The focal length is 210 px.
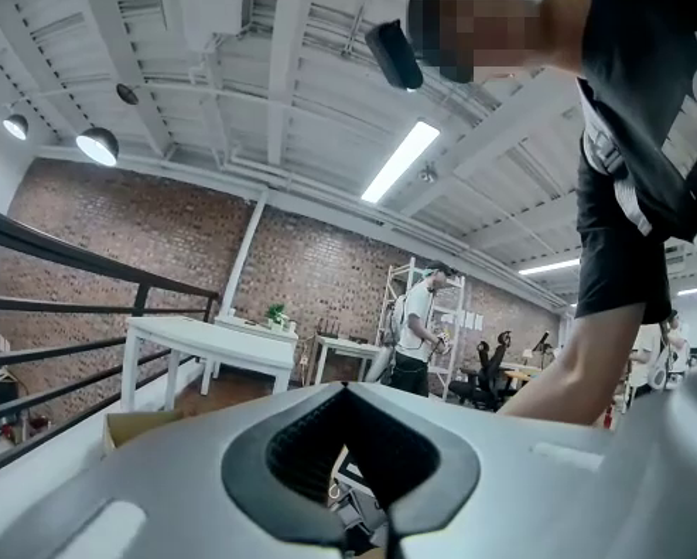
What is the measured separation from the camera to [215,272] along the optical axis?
2.319 meters

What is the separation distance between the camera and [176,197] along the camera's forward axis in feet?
7.199

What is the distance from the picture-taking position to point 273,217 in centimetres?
259.0

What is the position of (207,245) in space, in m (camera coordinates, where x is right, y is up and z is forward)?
(-1.717, 0.424, 2.294)

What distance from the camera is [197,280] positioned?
2240mm

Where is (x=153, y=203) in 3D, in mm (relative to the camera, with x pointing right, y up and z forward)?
(-2509, 1011, 2083)

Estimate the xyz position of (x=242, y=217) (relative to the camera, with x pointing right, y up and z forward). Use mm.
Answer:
(-1326, 791, 2459)

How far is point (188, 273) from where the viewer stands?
220.5 cm

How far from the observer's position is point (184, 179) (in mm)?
2245

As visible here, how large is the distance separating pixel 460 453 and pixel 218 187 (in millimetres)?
3161

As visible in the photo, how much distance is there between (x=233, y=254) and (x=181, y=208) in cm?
94.1

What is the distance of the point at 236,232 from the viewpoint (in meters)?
2.425

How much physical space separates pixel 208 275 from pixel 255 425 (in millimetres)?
2771

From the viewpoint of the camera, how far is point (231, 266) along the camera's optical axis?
2.384 m

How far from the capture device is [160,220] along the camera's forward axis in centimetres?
210.9
